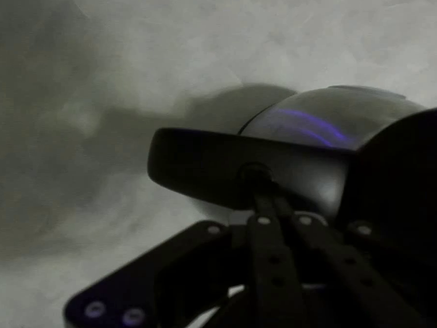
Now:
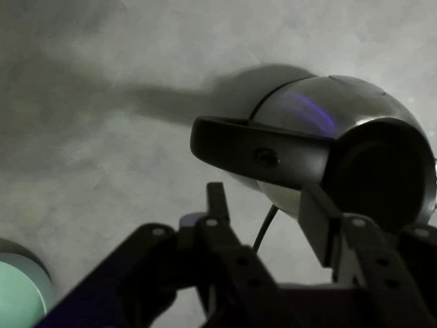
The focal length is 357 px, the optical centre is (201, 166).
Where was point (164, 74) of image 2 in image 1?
[128, 94]
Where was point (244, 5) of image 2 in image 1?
[222, 18]
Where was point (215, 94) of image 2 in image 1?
[188, 119]
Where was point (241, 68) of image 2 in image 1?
[220, 88]
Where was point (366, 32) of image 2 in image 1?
[362, 50]
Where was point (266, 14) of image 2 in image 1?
[248, 28]
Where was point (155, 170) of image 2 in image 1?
[114, 210]
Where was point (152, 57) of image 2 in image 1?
[114, 74]
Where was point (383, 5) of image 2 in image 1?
[379, 20]
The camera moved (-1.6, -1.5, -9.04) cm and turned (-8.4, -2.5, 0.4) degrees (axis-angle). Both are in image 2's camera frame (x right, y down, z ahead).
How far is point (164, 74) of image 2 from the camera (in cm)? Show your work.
Same point in image 1: (128, 94)
Lens distortion: small
With the camera's turn undone = (128, 94) rotated by (8.4, 2.5, -0.4) degrees = (141, 39)
Parallax in y = 39 - 74 = -35 px
Pixels from centre = 39 - 166 = -127 px
Depth = (focal length × move down - pixels from centre × move ahead) / parallax = (357 × (-1.5) - (-127) × (-9.04)) / (-35) = (-535.5 - 1148.08) / (-35) = -1683.58 / (-35) = 48.1 cm
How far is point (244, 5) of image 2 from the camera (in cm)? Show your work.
Same point in image 1: (222, 18)
Lens distortion: small
With the camera's turn undone = (222, 18) rotated by (8.4, 2.5, -0.4) degrees = (239, -49)
Parallax in y = -49 - 5 = -54 px
Pixels from centre = -49 - 166 = -215 px
Depth = (focal length × move down - pixels from centre × move ahead) / parallax = (357 × (-1.5) - (-215) × (-9.04)) / (-54) = (-535.5 - 1943.6) / (-54) = -2479.1 / (-54) = 45.9 cm
